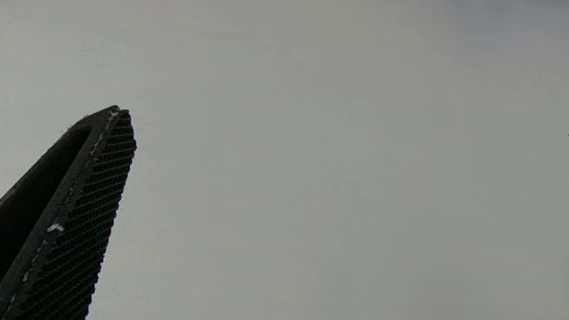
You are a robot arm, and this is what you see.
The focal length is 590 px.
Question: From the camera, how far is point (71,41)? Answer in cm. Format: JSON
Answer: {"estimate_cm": 43.0}

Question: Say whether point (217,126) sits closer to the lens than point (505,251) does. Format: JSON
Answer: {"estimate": false}

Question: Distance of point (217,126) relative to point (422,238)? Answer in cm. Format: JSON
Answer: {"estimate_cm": 14.0}

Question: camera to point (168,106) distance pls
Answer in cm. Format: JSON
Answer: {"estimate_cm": 36.7}

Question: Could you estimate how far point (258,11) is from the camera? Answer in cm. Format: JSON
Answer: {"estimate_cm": 46.4}

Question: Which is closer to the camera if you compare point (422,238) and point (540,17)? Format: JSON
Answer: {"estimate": "point (422,238)"}

